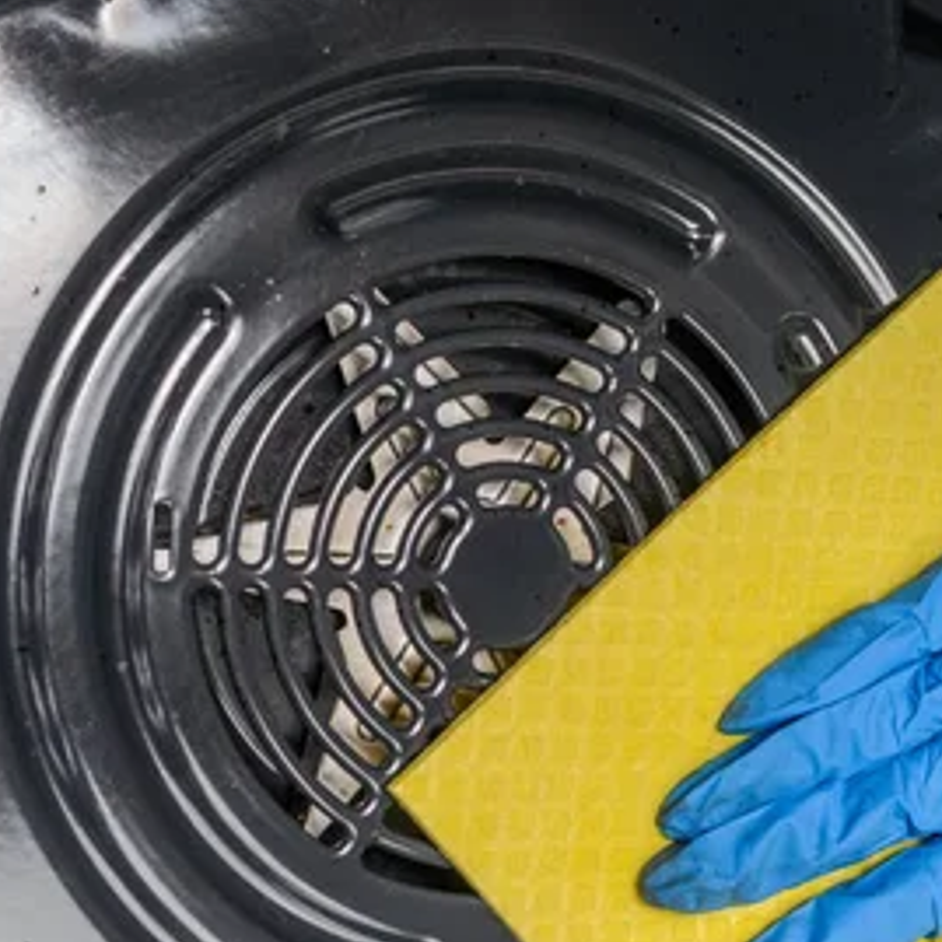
The yellow cleaning cloth seen at (x=656, y=723) lies at roughly 33 inches from the camera.
In this image, the depth of the circular fan cover seen at (x=379, y=506) is roughly 33 inches.
The length of the fan grille is about 6 inches.
